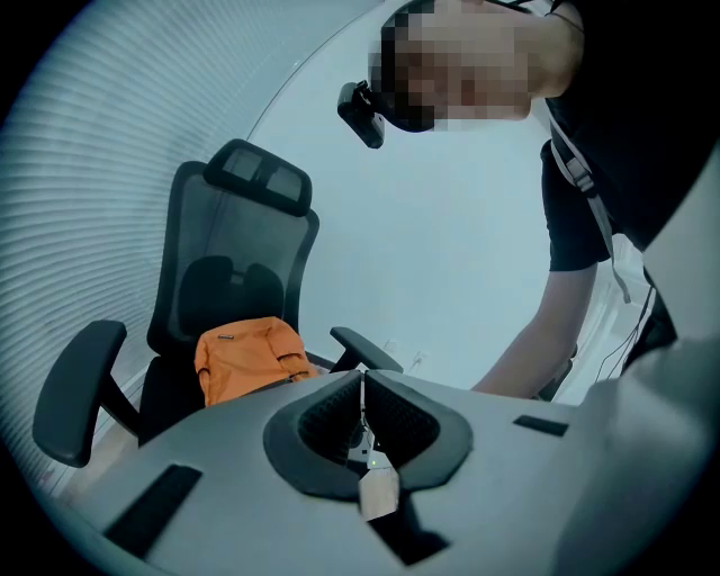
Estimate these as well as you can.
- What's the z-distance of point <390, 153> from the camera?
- Around 65.2 cm.
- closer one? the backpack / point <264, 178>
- The backpack.
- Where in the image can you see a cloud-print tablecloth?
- No cloud-print tablecloth in this image.
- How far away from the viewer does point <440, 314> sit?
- Around 90.0 cm.
